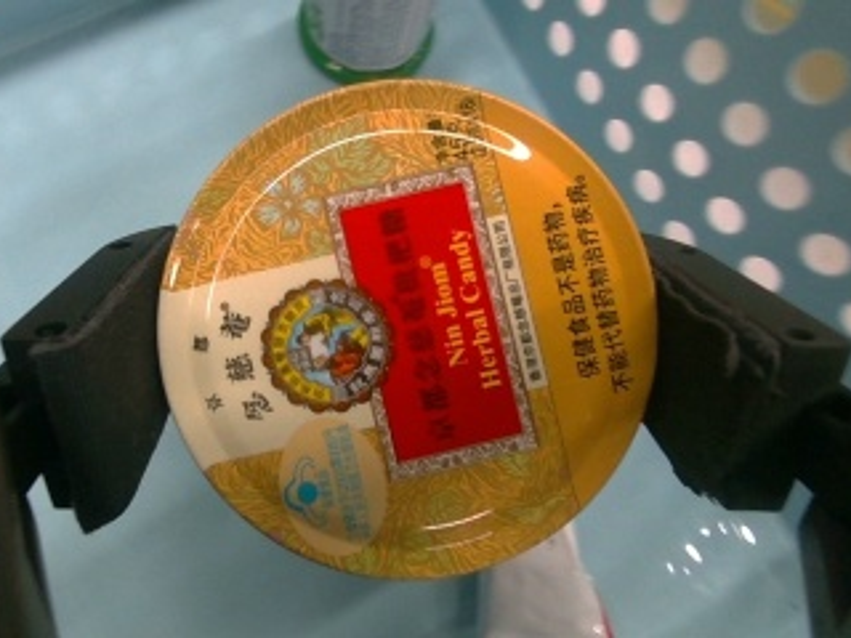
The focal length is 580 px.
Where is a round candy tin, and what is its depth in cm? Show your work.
Pixel: (405, 320)
Endpoints: (406, 81), (406, 575)
Apparent size = 575 - 81 = 494 px
Real size ≈ 6.4 cm
Depth = focal length * real size / apparent size = 580 * 6.4 / 494 = 7.5 cm
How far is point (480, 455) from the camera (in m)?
0.073
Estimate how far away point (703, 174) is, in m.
0.128
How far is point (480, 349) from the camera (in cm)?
7.3
